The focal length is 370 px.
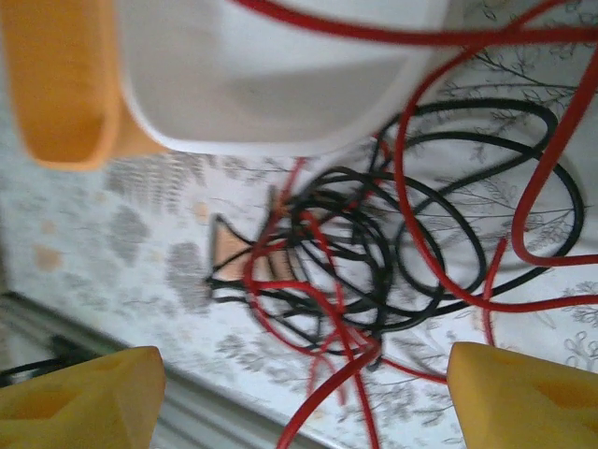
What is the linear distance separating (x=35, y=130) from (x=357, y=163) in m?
0.254

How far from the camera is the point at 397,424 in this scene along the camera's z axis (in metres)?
0.203

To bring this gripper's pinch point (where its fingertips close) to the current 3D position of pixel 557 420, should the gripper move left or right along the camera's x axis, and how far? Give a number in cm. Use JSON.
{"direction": "right", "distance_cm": 4.0}

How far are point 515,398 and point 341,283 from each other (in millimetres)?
136

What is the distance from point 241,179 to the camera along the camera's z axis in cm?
23.8

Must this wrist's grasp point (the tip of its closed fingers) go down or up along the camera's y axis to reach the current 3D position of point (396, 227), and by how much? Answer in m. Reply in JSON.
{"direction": "up", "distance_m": 0.034}

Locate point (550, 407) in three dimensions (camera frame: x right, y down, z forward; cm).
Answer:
(4.2, 3.1, 6.1)

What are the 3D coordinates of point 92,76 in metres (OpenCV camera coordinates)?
(-0.177, -0.125, 0.305)

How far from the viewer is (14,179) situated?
47.4 cm

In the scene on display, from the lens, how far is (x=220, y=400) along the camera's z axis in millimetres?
296

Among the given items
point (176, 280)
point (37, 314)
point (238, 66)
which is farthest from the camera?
point (37, 314)

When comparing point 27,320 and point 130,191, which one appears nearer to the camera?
point 130,191

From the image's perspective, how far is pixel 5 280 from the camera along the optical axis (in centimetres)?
57.5

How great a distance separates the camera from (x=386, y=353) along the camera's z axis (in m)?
0.199

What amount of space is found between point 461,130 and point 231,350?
0.218 meters

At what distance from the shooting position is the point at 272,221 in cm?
22.6

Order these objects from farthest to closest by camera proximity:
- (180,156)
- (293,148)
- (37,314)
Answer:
(37,314) → (180,156) → (293,148)

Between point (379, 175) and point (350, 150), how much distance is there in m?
0.022

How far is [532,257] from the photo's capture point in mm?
145

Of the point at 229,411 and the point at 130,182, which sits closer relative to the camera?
the point at 229,411

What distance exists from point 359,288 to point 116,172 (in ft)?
0.816

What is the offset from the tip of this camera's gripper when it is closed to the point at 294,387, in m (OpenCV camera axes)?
(-0.006, 0.074, 0.151)

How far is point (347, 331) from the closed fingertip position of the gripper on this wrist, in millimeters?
110

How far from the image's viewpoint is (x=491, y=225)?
15.7 centimetres

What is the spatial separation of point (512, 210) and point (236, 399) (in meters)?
0.238

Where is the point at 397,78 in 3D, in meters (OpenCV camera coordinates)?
(0.028, -0.042, 0.106)
